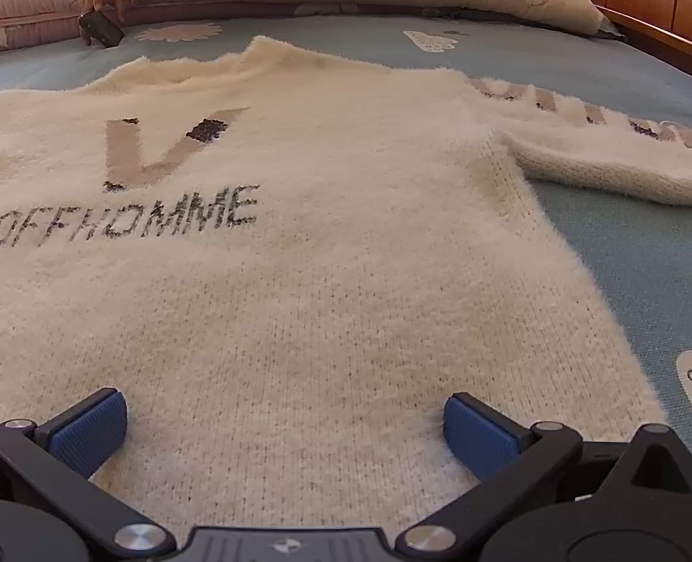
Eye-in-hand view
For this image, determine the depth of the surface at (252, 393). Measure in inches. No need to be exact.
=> 6 inches
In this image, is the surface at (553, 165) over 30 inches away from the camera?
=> No
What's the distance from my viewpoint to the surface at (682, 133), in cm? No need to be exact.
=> 37 centimeters
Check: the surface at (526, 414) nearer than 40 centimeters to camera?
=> Yes
